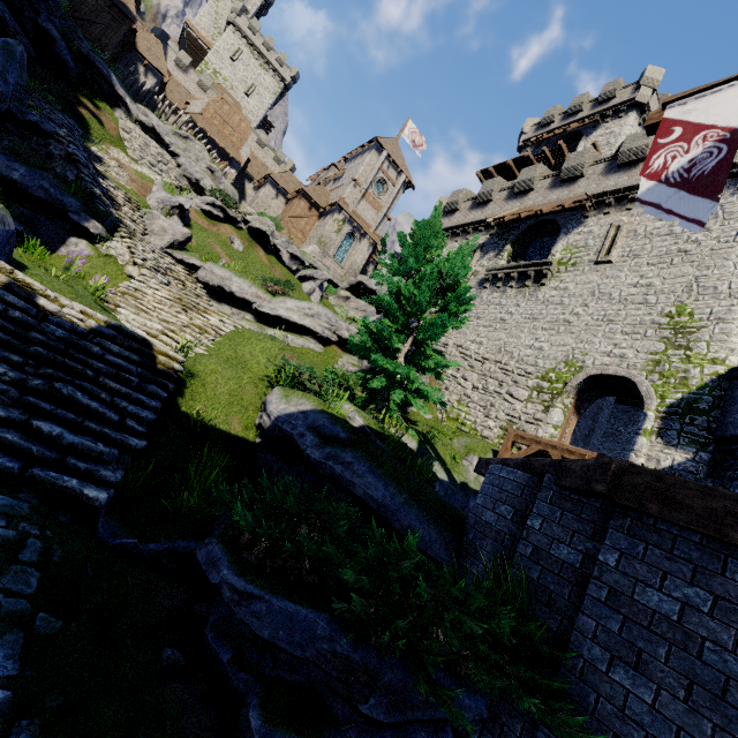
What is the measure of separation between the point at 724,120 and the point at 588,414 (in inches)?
756

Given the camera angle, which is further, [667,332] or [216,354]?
[667,332]

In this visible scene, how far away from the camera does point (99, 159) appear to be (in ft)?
61.4

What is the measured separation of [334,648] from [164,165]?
33200 mm

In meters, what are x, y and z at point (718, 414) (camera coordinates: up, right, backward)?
(-1.52, 11.66, -12.30)

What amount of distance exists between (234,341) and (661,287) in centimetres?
1711

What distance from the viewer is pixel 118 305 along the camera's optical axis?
436 inches

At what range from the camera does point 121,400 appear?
6.03m

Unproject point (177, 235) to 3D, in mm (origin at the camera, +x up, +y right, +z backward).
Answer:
(6299, -9081, -17453)

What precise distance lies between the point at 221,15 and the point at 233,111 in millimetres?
33144

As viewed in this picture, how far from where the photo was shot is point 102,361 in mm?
6547

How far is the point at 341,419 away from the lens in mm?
8656

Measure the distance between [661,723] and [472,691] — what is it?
5.50 feet

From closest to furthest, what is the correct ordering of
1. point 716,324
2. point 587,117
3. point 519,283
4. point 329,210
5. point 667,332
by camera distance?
point 716,324 → point 667,332 → point 519,283 → point 587,117 → point 329,210

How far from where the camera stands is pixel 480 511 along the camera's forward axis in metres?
6.06

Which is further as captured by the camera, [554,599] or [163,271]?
[163,271]

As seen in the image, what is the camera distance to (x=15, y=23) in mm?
19000

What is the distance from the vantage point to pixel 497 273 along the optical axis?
2191 cm

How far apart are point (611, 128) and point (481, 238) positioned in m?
16.2

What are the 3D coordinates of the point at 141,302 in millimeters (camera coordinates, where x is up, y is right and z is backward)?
(2110, -7247, -11742)

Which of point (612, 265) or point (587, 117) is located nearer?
point (612, 265)

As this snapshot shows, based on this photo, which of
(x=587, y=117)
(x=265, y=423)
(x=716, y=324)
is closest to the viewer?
(x=265, y=423)

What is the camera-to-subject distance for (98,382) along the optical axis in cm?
609
